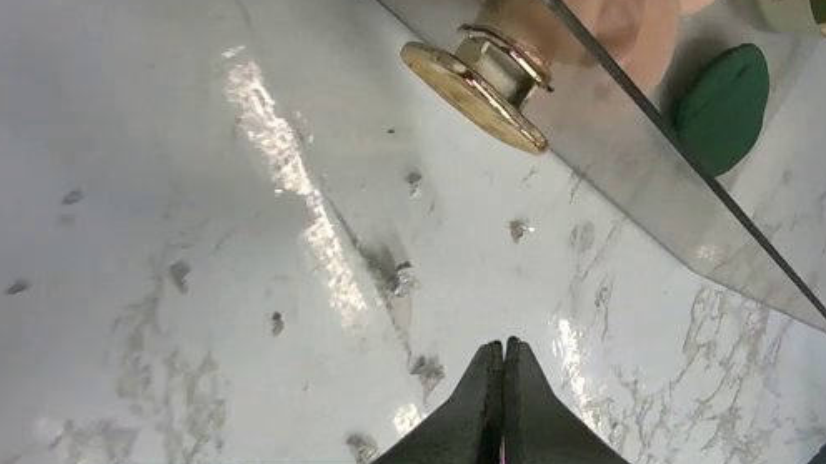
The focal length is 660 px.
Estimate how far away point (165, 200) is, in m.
0.155
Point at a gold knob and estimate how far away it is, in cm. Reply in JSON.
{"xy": [492, 75], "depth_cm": 14.5}
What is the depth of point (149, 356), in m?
0.165
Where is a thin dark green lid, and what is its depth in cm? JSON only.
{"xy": [718, 120], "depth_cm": 24.7}
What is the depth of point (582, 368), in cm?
27.1
